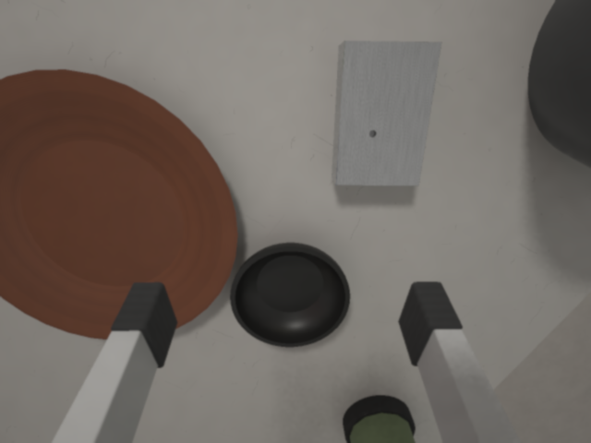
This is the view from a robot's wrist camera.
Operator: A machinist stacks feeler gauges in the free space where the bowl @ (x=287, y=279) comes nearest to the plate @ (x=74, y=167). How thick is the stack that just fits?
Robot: Roughly 0.5 centimeters
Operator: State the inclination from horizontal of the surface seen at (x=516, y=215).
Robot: Roughly 0°
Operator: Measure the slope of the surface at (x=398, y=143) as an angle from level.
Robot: Roughly 0°
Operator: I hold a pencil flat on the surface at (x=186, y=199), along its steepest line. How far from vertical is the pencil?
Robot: Roughly 73°
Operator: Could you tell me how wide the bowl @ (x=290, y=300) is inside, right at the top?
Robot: Roughly 10.7 centimeters
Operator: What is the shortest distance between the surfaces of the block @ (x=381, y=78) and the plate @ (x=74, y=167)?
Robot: Roughly 9.1 centimeters
